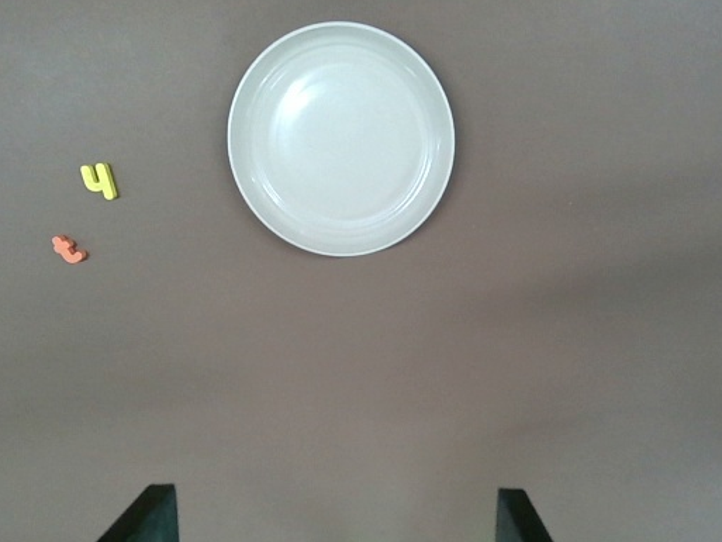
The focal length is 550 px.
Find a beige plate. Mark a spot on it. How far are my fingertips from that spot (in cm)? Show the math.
Where the fingertips would meet: at (342, 500), depth ≈ 16.4 cm
Beige plate: at (342, 138), depth ≈ 49.2 cm
Ahead = object depth − fingertip depth = 49.2 − 16.4 = 32.8 cm
Right of the fingertips ≈ -2.1 cm
Down from the fingertips ≈ -20.7 cm
Total distance = √(ahead² + right² + down²) = √(32.8² + (-2.1)² + (-20.7)²) = 38.8 cm
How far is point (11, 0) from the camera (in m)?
0.458
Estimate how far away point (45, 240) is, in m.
0.529
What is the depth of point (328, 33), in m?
0.452
